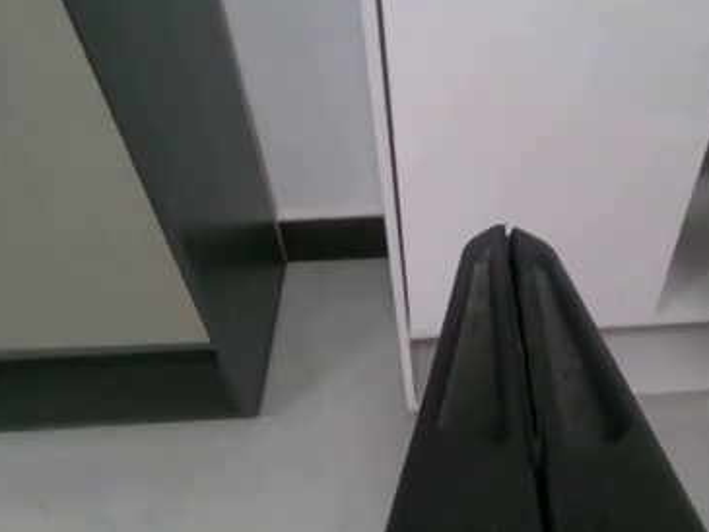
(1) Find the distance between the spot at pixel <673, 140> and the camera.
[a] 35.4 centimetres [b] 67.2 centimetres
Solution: a
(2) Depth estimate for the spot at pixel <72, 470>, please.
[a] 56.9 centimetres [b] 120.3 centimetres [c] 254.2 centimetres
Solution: a
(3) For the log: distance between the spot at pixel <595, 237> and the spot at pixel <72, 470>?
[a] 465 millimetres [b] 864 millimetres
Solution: a
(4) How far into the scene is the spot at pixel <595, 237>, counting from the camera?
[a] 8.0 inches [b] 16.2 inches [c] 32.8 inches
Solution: b
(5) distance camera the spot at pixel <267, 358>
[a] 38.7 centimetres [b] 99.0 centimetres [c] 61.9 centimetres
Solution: c
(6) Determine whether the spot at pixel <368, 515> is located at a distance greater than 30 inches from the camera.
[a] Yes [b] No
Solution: b
